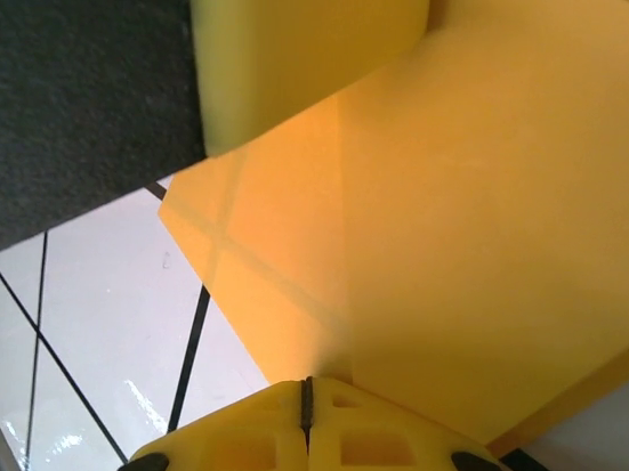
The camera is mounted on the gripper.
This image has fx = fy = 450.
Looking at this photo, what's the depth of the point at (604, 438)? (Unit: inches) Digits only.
2.5
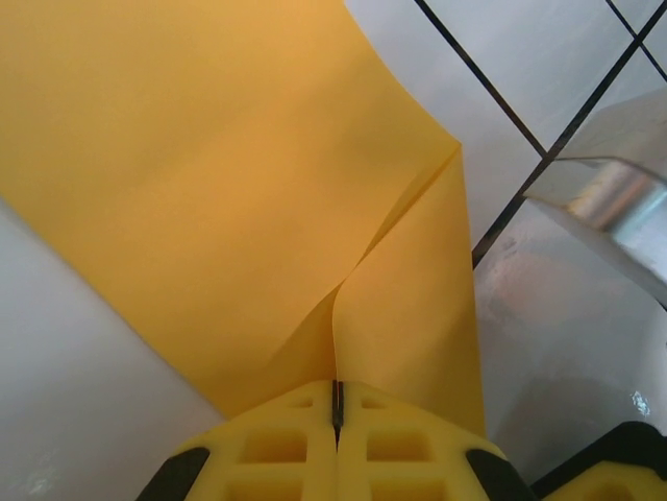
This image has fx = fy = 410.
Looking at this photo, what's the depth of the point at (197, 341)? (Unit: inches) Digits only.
3.5
